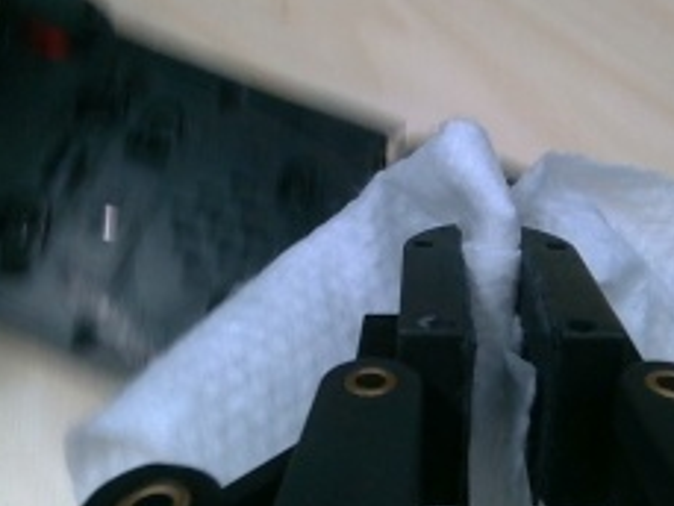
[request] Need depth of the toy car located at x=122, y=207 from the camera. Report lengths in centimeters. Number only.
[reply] 12.7
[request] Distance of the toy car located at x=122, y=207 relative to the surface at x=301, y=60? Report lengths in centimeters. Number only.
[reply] 8.3
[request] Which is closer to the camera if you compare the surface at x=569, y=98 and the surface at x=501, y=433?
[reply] surface at x=501, y=433
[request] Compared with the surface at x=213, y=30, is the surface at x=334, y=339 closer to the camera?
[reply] Yes
